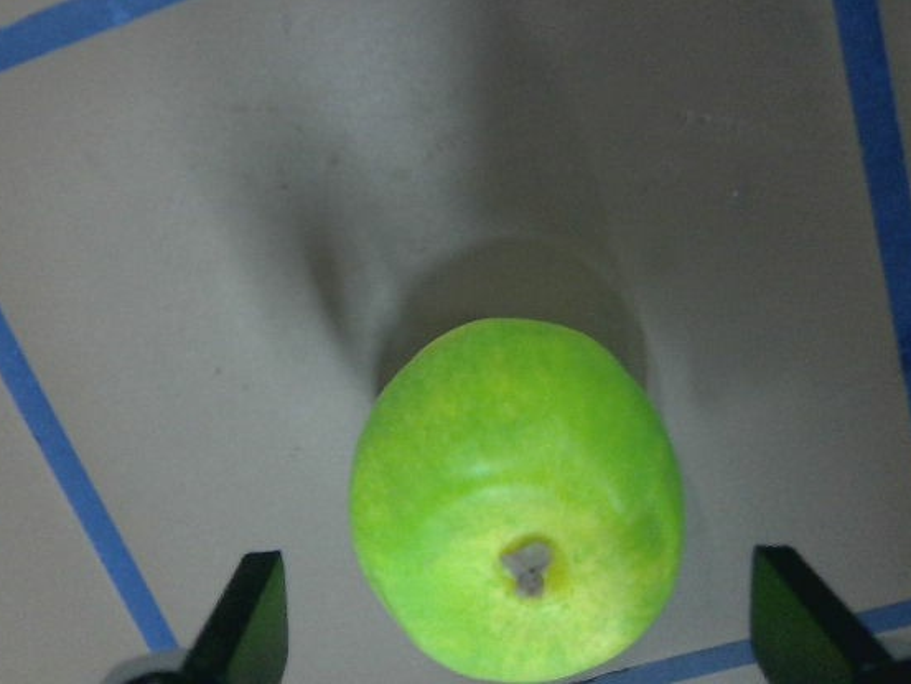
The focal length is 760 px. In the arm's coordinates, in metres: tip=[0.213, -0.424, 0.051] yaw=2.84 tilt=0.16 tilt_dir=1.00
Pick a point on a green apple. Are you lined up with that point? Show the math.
Green apple: pixel (518, 498)
Spot straight below the gripper: (513, 565)
Offset right in the image: about 0.001 m
Offset up in the image: about 0.020 m
Image right, in the arm's axes = (cos(yaw), sin(yaw)) = (cos(2.84), sin(2.84)) = (-0.955, 0.297)
Image up, in the arm's axes = (-sin(yaw), cos(yaw)) = (-0.297, -0.955)
Move = offset right * image right + offset up * image up = 0.001 * (-0.955, 0.297) + 0.020 * (-0.297, -0.955) = (-0.007, -0.019) m
Goal = tip + move = (0.213, -0.424) + (-0.007, -0.019) = (0.206, -0.443) m
Length of the move = sqrt((-0.007)^2 + (-0.019)^2) = 0.02025 m
Lined up (within 0.02 m)? 0.02025 >= 0.02, so no
